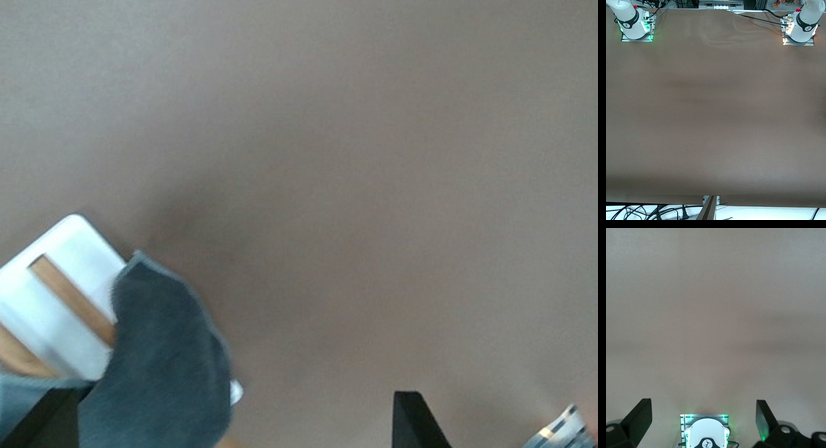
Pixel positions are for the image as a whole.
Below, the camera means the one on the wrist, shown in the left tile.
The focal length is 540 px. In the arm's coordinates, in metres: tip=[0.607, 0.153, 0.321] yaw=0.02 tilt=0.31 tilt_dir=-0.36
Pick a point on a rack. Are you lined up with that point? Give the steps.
Rack: pixel (54, 286)
Going straight down, the gripper lands at: (155, 199)
Gap right in the picture ≈ -0.077 m
Gap up in the picture ≈ -0.032 m
Picture right, in the arm's axes = (cos(yaw), sin(yaw)) = (cos(0.02), sin(0.02)) = (1.000, 0.020)
Picture up, in the arm's axes = (-sin(yaw), cos(yaw)) = (-0.020, 1.000)
Move = gap right × picture right + gap up × picture up = -0.077 × (1.000, 0.020) + (-0.032) × (-0.020, 1.000) = (-0.076, -0.034) m
New position = tip + move = (0.607, 0.153) + (-0.076, -0.034) = (0.531, 0.119) m
Length of the move = √((-0.076)² + (-0.034)²) = 0.083 m
Lined up (within 0.02 m)? 0.083 ≥ 0.02, so no
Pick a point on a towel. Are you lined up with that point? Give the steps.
Towel: pixel (156, 411)
Going straight down, the gripper lands at: (155, 199)
Gap right in the picture ≈ -0.018 m
Gap up in the picture ≈ -0.112 m
Picture right, in the arm's axes = (cos(yaw), sin(yaw)) = (cos(0.02), sin(0.02)) = (1.000, 0.020)
Picture up, in the arm's axes = (-sin(yaw), cos(yaw)) = (-0.020, 1.000)
Move = gap right × picture right + gap up × picture up = -0.018 × (1.000, 0.020) + (-0.112) × (-0.020, 1.000) = (-0.016, -0.112) m
New position = tip + move = (0.607, 0.153) + (-0.016, -0.112) = (0.591, 0.041) m
Length of the move = √((-0.016)² + (-0.112)²) = 0.113 m
Lined up (within 0.02 m)? 0.113 ≥ 0.02, so no
